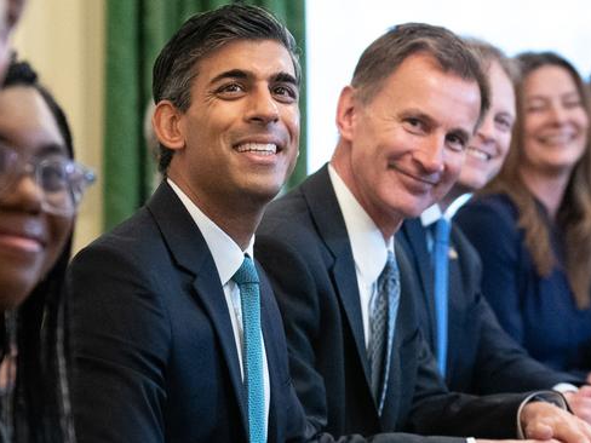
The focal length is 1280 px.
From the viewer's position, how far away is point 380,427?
260 cm

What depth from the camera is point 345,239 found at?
2.63 metres

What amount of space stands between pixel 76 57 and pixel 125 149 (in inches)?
14.4

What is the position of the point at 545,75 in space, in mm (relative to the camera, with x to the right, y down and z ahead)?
(769, -449, 3961)

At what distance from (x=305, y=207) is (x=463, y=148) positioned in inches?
17.9

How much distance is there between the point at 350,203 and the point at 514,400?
534 mm

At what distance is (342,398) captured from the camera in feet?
8.25

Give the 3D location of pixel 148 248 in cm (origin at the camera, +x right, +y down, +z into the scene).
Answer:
(-23, 4, 201)

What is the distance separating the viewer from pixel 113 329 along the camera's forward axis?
1909 mm

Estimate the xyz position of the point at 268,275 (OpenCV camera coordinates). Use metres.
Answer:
(-0.05, 0.10, 2.47)

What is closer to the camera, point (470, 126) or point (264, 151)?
point (264, 151)

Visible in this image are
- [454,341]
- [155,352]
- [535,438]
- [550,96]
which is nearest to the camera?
[155,352]

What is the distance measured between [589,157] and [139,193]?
146cm

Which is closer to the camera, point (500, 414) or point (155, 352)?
point (155, 352)

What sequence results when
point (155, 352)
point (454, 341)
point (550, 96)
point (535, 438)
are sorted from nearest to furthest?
point (155, 352), point (535, 438), point (454, 341), point (550, 96)

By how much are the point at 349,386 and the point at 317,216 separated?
354mm

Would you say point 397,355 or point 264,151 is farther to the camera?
point 397,355

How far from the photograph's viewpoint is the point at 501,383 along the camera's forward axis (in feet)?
10.6

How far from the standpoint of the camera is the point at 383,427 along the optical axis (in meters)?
2.62

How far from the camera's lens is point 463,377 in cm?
331

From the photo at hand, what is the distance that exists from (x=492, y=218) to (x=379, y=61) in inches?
40.7

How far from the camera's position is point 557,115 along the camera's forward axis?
154 inches

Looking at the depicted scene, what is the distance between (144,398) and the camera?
1.86 meters
